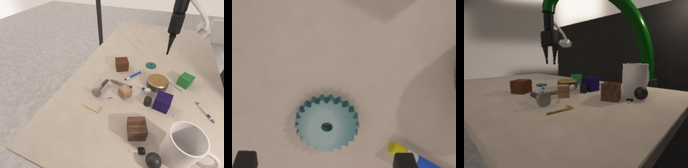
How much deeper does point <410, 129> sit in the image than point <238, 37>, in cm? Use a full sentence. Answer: In this image, point <410, 129> is behind point <238, 37> by roughly 4.3 cm.
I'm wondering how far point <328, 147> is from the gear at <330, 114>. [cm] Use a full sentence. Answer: The vector from the gear at <330, 114> to point <328, 147> has a length of 3.1 cm.
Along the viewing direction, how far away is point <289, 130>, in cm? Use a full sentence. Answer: In camera coordinates, point <289, 130> has a depth of 23.8 cm.
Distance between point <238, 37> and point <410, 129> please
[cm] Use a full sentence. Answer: distance from point <238, 37> to point <410, 129> is roughly 14.7 cm
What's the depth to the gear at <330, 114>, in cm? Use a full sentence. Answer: The camera sees the gear at <330, 114> at a depth of 22.1 cm.
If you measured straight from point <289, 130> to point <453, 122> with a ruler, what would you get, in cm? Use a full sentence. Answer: The actual distance between point <289, 130> and point <453, 122> is close to 12.7 cm.
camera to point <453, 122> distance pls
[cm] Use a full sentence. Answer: Point <453, 122> is at a depth of 23.9 cm.
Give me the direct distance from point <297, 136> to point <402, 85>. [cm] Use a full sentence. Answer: The 3D distance between point <297, 136> and point <402, 85> comes to 9.2 cm.
